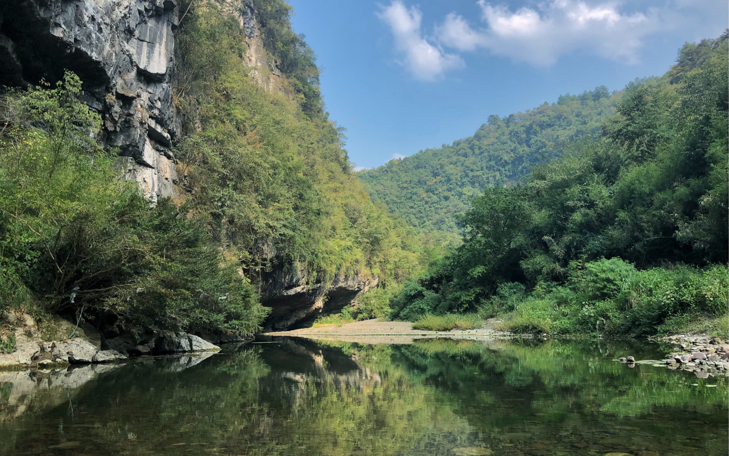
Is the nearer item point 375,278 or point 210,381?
point 210,381

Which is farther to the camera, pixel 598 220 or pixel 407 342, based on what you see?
pixel 598 220

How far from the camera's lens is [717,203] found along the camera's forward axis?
15.2 metres

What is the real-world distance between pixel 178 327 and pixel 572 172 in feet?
81.4

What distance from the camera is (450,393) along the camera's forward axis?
6.17 meters

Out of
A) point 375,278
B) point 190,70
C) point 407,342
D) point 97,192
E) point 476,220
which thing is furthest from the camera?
point 375,278

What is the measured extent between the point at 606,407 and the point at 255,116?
2347cm

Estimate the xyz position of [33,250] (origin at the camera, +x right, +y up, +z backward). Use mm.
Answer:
(-7875, -533, -10344)

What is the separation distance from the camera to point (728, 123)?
16500 millimetres

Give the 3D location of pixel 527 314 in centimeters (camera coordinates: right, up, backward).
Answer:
(771, -411, -2061)

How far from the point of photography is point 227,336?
20.8 meters

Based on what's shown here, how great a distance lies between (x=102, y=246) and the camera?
10.3 meters

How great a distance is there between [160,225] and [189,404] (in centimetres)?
828

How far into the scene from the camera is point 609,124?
39.2m

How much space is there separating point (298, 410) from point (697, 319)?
12.7 m

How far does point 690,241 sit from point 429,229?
58.7 m

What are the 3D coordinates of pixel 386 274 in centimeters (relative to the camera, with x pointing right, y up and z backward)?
(229, -478, -4497)

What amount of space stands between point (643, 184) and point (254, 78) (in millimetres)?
29333

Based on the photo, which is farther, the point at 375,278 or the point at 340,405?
the point at 375,278

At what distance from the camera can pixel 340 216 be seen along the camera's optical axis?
3544 centimetres

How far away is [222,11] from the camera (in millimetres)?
28828

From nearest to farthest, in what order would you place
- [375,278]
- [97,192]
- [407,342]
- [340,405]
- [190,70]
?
1. [340,405]
2. [97,192]
3. [407,342]
4. [190,70]
5. [375,278]

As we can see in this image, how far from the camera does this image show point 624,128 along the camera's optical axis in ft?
89.0
